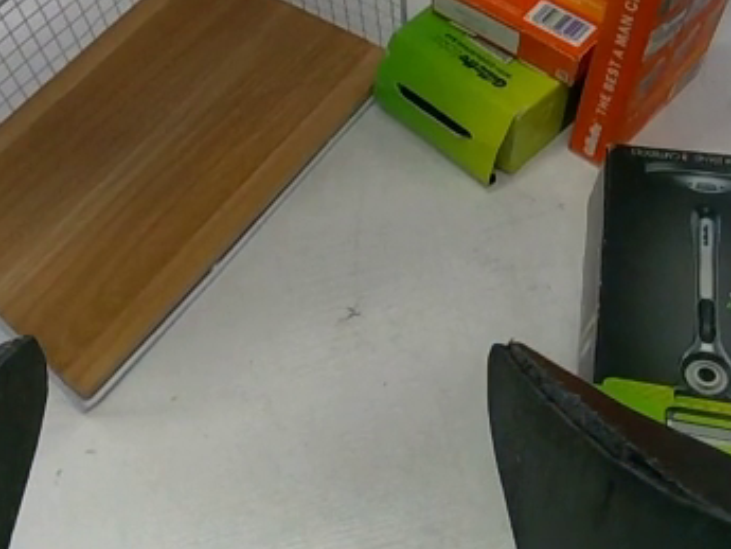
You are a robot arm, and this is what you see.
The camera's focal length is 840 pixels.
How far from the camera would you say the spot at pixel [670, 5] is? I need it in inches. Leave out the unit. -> 15.8
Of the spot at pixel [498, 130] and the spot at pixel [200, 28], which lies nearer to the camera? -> spot at pixel [498, 130]
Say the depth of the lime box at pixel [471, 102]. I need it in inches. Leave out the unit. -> 18.5
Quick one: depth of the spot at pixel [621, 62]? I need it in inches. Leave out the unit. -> 16.9
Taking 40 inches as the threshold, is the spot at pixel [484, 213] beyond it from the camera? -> no
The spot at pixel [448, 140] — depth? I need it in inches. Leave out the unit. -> 19.4
